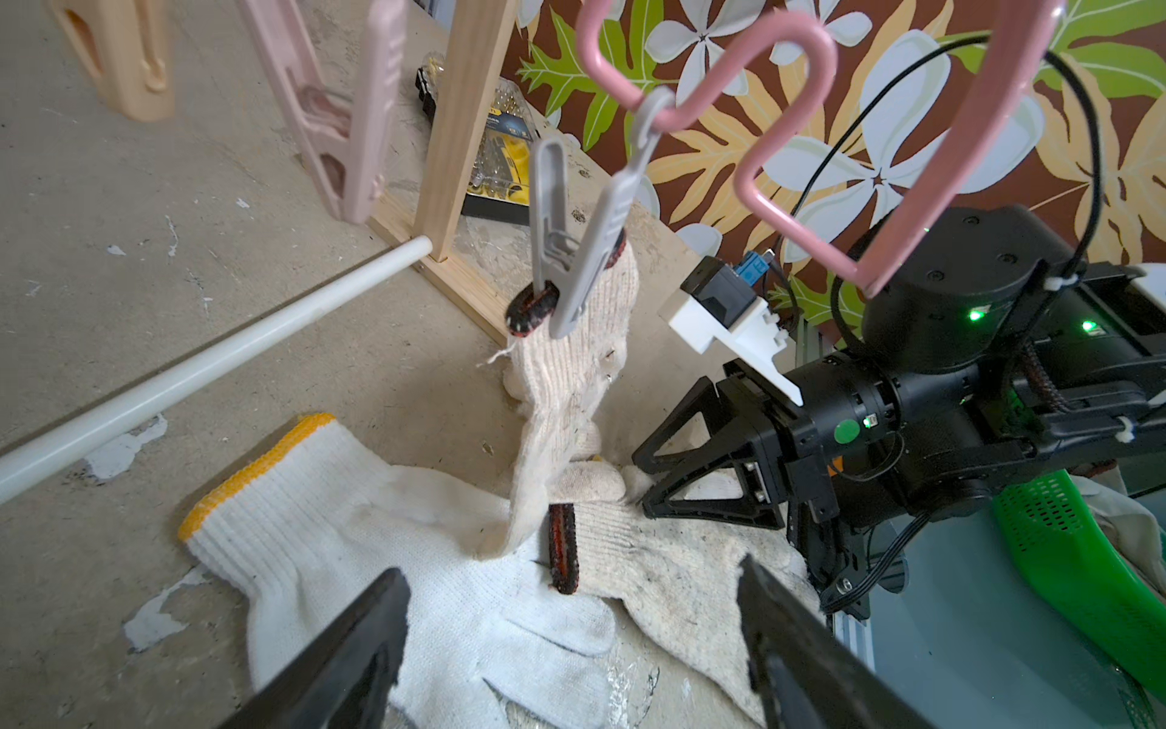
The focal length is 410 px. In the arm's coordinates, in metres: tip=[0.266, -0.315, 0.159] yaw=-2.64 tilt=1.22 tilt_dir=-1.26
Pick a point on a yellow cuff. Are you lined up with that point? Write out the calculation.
Yellow cuff: pixel (353, 505)
Where the gripper would land, going straight down: (443, 658)
Error right in the picture ~ -0.056 m
Error up in the picture ~ 0.057 m
Picture right, in the arm's axes = (cos(yaw), sin(yaw)) = (cos(-2.64), sin(-2.64)) = (-0.877, -0.481)
Picture up, in the arm's axes = (-sin(yaw), cos(yaw)) = (0.481, -0.877)
Move = error right * picture right + error up * picture up = -0.056 * (-0.877, -0.481) + 0.057 * (0.481, -0.877) = (0.077, -0.023) m
Goal = tip + move = (0.266, -0.315) + (0.077, -0.023) = (0.343, -0.338) m
Length of the move = sqrt(0.077**2 + (-0.023)**2) = 0.080 m
Lined up (within 0.02 m)? 0.080 >= 0.02, so no
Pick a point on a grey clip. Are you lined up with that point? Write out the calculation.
Grey clip: pixel (569, 253)
Where the gripper would land, going straight down: (443, 658)
Error right in the picture ~ -0.018 m (measured parallel to the ground, though from here the point appears right of the landing spot)
Error up in the picture ~ 0.078 m
Picture right, in the arm's axes = (cos(yaw), sin(yaw)) = (cos(-2.64), sin(-2.64)) = (-0.877, -0.481)
Picture up, in the arm's axes = (-sin(yaw), cos(yaw)) = (0.481, -0.877)
Move = error right * picture right + error up * picture up = -0.018 * (-0.877, -0.481) + 0.078 * (0.481, -0.877) = (0.053, -0.060) m
Goal = tip + move = (0.266, -0.315) + (0.053, -0.060) = (0.319, -0.375) m
Length of the move = sqrt(0.053**2 + (-0.060)**2) = 0.080 m
Lined up (within 0.02 m)? 0.080 >= 0.02, so no
